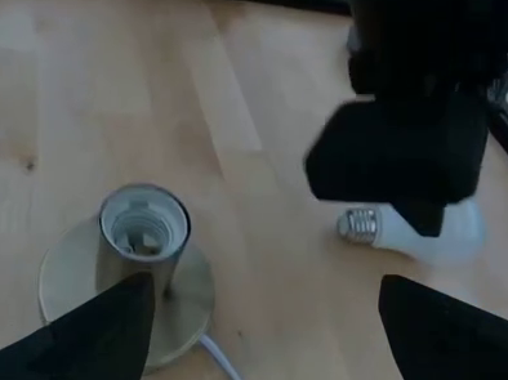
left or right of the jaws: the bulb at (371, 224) Compared with the jaws, the bulb at (371, 224) is off to the right.
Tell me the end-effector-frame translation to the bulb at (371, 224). Using the gripper's own axes, the move from the fingertips to the bulb at (371, 224) is 9.6 centimetres right, 5.9 centimetres down and 18.8 centimetres forward.
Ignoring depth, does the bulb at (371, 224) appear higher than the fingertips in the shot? Yep.
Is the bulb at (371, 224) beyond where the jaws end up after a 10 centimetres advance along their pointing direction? Yep
